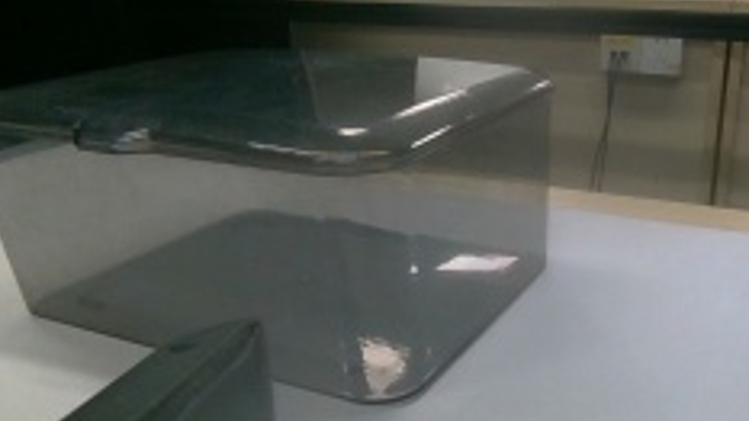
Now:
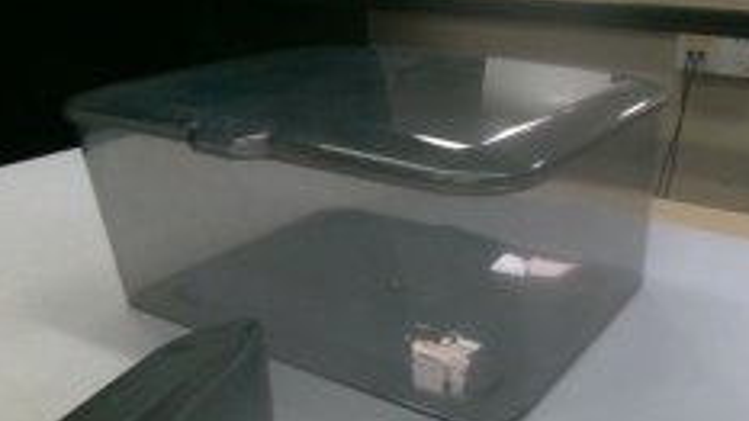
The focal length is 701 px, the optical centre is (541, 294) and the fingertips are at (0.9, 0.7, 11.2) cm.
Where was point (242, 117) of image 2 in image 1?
[126, 115]
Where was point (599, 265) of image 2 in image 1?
[503, 248]
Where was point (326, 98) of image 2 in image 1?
[214, 93]
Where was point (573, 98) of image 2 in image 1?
[465, 85]
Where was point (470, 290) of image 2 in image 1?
[375, 279]
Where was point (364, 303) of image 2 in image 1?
[264, 293]
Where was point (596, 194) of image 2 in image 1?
[489, 176]
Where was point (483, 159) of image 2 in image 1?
[365, 140]
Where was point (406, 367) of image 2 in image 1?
[309, 354]
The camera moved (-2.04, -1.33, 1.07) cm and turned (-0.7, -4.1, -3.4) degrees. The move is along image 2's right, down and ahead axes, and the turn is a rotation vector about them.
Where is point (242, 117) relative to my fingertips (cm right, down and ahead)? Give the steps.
Match in image 1: (126, 115)
Lens distortion: small
Corrected for the turn = (126, 115) rotated by (0.7, 4.1, 3.4) degrees = (201, 91)
Shift in x = 201 − 242 = -41 px
Pixels from centre = 201 − 541 = -340 px
Depth = (focal length × move right − pixels from centre × move ahead) / shift = (701 × (-2.04) − (-340) × 1.07) / (-41) = (-1430.04 − (-363.8)) / (-41) = -1066.24 / (-41) = 26.0 cm
Right of the camera = (x − centre x) × depth / focal length = (242 − 541) × 26.0 / 701 = -11.1 cm
Down from the camera = (y − centre y) × depth / focal length = (117 − 294) × 26.0 / 701 = -6.6 cm
Offset = (right, down, depth) − fingertips = (-11.1, -6.6, 26.0) − (0.9, 0.7, 11.2) = (-12.0, -7.3, 14.8) cm
Between the fingers? no
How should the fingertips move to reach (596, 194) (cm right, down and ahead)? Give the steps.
Match in image 1: (489, 176)
Lens distortion: small
Corrected for the turn = (489, 176) rotated by (0.7, 4.1, 3.4) degrees = (547, 166)
Shift in x = 547 − 596 = -49 px
Pixels from centre = 547 − 541 = 6 px
Depth = (focal length × move right − pixels from centre × move ahead) / shift = (701 × (-2.04) − 6 × 1.07) / (-49) = (-1430.04 − 6.42) / (-49) = -1436.46 / (-49) = 29.3 cm
Right of the camera = (x − centre x) × depth / focal length = (596 − 541) × 29.3 / 701 = 2.3 cm
Down from the camera = (y − centre y) × depth / focal length = (194 − 294) × 29.3 / 701 = -4.2 cm
Offset = (right, down, depth) − fingertips = (2.3, -4.2, 29.3) − (0.9, 0.7, 11.2) = (1.4, -4.9, 18.1) cm
Between the fingers? no
